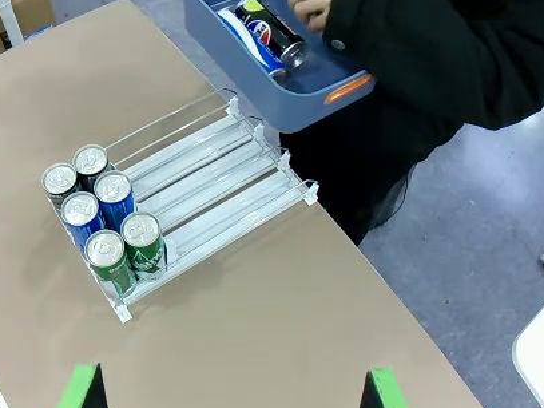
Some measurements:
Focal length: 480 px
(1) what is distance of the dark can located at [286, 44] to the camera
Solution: 0.60 m
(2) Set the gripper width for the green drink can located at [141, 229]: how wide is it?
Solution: 0.05 m
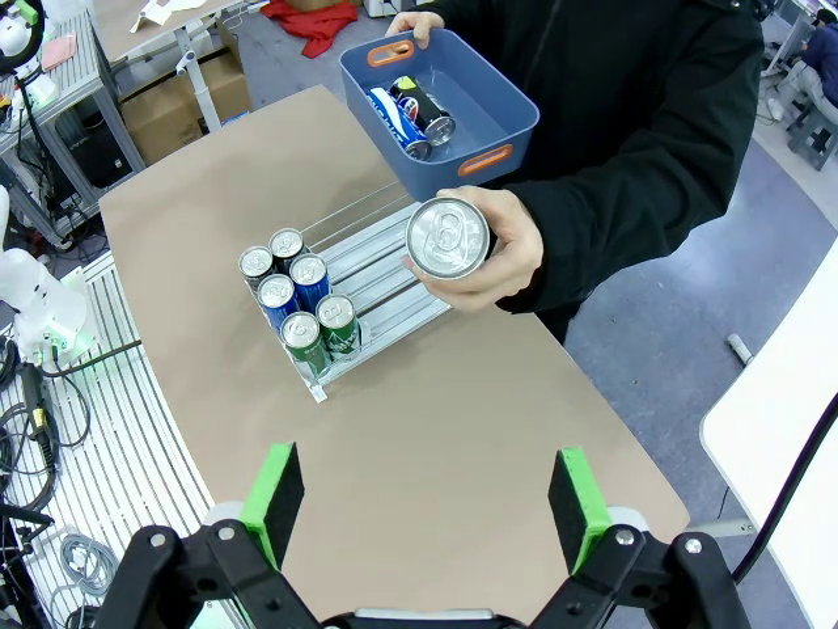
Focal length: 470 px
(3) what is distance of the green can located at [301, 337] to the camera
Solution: 0.60 m
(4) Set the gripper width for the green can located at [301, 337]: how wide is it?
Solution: 0.04 m
